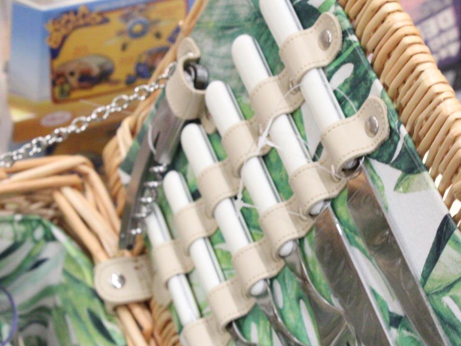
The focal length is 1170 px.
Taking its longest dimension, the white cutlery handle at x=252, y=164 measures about 9.7cm.
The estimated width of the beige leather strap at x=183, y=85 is 2.1cm.
